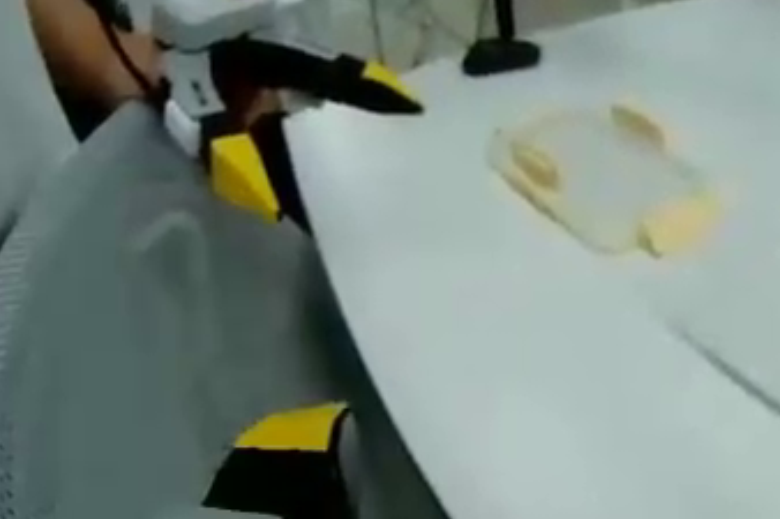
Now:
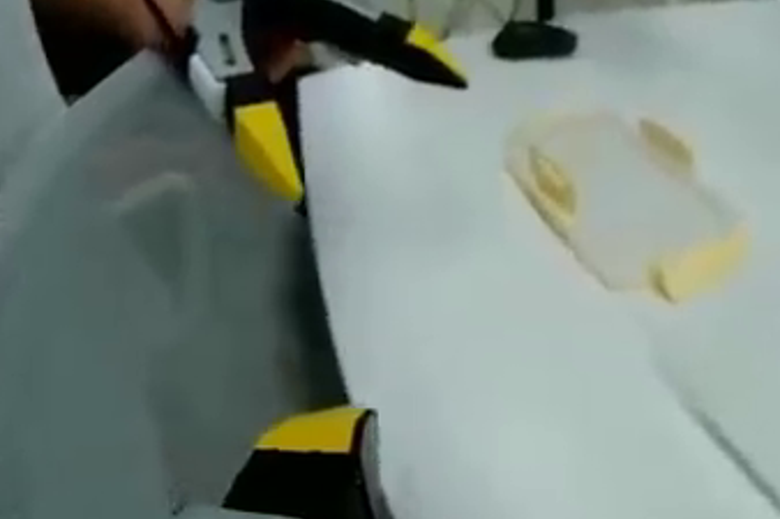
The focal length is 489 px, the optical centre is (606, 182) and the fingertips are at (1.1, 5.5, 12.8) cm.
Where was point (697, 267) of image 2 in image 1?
[683, 227]
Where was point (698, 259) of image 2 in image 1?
[683, 220]
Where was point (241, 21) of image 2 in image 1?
[209, 69]
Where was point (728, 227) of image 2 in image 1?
[709, 191]
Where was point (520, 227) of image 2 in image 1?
[509, 214]
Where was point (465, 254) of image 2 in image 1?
[463, 242]
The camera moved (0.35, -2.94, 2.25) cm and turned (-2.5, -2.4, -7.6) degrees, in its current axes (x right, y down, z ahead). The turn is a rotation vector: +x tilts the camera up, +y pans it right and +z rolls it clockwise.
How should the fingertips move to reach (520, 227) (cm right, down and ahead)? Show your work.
In image 1: (509, 214)
Lens distortion: small
With the camera's turn undone = (509, 214) rotated by (2.5, 2.4, 7.6) degrees = (528, 181)
Parallax in y = 181 - 227 = -46 px
Pixels from centre = 181 - 182 = -1 px
Depth = (focal length * move down - pixels from centre * move ahead) / parallax = (489 * (-2.94) - (-1) * 2.25) / (-46) = (-1437.66 - (-2.25)) / (-46) = -1435.41 / (-46) = 31.2 cm
Right of the camera = (x - centre x) * depth / focal length = (520 - 606) * 31.2 / 489 = -5.5 cm
Down from the camera = (y - centre y) * depth / focal length = (227 - 182) * 31.2 / 489 = 2.9 cm
Offset = (right, down, depth) - fingertips = (-5.5, 2.9, 31.2) - (1.1, 5.5, 12.8) = (-6.6, -2.6, 18.4) cm
Between the fingers? no
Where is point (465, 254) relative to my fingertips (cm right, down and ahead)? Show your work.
In image 1: (463, 242)
Lens distortion: small
With the camera's turn undone = (463, 242) rotated by (2.5, 2.4, 7.6) degrees = (480, 202)
Parallax in y = 202 - 254 = -52 px
Pixels from centre = 202 - 182 = 20 px
Depth = (focal length * move down - pixels from centre * move ahead) / parallax = (489 * (-2.94) - 20 * 2.25) / (-52) = (-1437.66 - 45) / (-52) = -1482.66 / (-52) = 28.5 cm
Right of the camera ≈ -8.6 cm
Down from the camera ≈ 4.4 cm
Offset = (right, down, depth) - fingertips = (-8.6, 4.4, 28.5) - (1.1, 5.5, 12.8) = (-9.7, -1.1, 15.7) cm
Between the fingers? no
